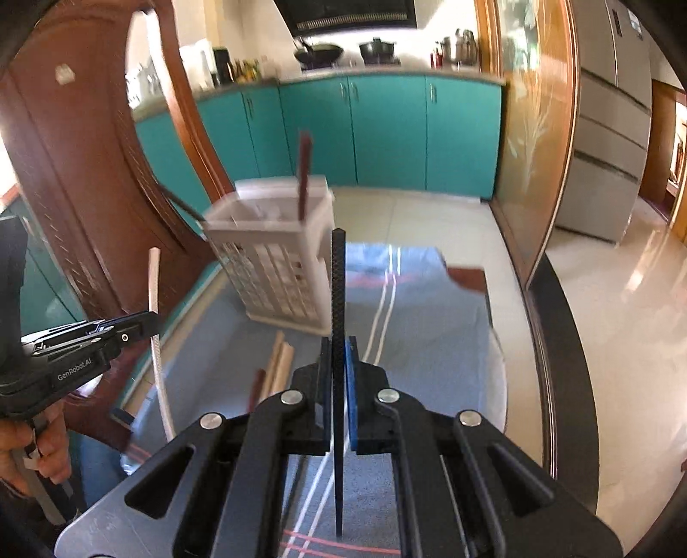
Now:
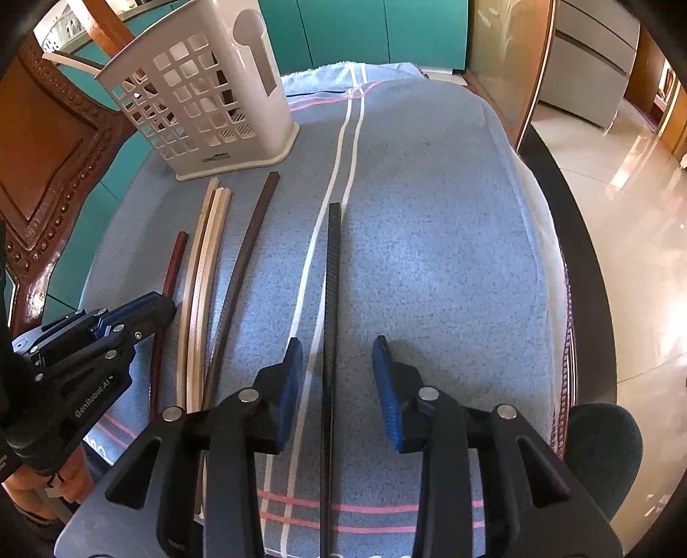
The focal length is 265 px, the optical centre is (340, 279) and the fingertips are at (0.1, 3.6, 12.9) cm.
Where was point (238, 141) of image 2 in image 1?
[304, 316]
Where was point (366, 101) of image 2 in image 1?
[396, 293]
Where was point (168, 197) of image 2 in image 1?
[240, 329]
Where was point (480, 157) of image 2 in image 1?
[466, 353]
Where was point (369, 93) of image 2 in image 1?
[399, 286]
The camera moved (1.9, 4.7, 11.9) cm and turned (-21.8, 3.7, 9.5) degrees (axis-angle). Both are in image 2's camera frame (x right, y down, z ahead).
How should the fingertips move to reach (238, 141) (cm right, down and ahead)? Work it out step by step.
In image 1: (304, 316)
Lens distortion: too large to triangulate
Estimated depth ≈ 18.4 cm
Right of the camera ≈ -8.3 cm
Down from the camera ≈ -11.2 cm
From the fingertips = (right, down, depth) - fingertips = (-8.3, -11.2, 18.4) - (0.1, 3.6, 12.9) = (-8.4, -14.8, 5.5) cm
If I closed now, would that point be between the fingertips? no
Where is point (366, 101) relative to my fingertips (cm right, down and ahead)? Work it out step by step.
In image 1: (396, 293)
Lens distortion: too large to triangulate
Estimated depth ≈ 21.3 cm
Right of the camera ≈ 2.6 cm
Down from the camera ≈ -17.2 cm
From the fingertips = (right, down, depth) - fingertips = (2.6, -17.2, 21.3) - (0.1, 3.6, 12.9) = (2.5, -20.8, 8.4) cm
If I closed now, would that point be between the fingertips? no
